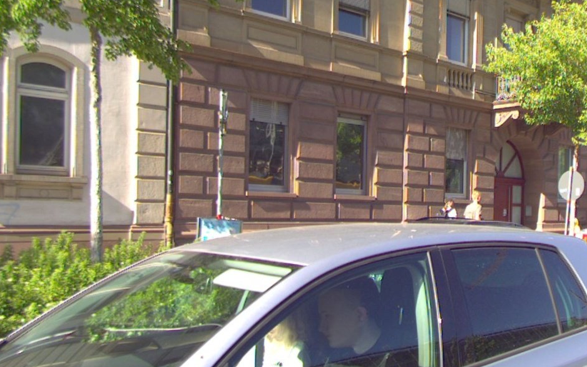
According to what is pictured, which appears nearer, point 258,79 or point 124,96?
point 124,96

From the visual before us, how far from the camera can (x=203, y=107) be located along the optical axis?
41.3ft

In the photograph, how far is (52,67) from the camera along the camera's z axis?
1149 centimetres

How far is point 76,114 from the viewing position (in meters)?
11.5

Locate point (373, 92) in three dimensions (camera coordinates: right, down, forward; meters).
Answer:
(1.97, -2.13, 15.06)

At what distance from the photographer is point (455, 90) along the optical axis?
1659 cm

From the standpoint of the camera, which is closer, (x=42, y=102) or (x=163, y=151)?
(x=42, y=102)

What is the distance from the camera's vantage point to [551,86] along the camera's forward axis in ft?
41.2

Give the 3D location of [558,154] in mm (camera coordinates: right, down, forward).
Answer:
(8520, -920, 19141)

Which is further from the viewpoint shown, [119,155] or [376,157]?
[376,157]

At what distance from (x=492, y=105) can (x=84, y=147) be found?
11.0 meters

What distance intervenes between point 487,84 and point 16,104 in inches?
475

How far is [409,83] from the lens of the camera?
15.4 metres

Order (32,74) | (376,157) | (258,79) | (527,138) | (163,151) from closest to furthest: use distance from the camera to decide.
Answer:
(32,74)
(163,151)
(258,79)
(376,157)
(527,138)

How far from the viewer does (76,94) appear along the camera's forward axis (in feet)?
37.7

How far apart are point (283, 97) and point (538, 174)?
32.0 feet

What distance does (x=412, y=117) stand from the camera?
15625mm

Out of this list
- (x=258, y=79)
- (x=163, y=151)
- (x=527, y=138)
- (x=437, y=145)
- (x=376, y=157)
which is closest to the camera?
(x=163, y=151)

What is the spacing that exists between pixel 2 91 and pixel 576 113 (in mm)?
11116

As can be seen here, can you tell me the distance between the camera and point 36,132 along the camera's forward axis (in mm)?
11323

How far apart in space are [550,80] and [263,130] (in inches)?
245

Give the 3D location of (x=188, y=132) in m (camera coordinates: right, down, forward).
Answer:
(-1.98, -0.93, 12.42)

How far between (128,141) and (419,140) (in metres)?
7.29
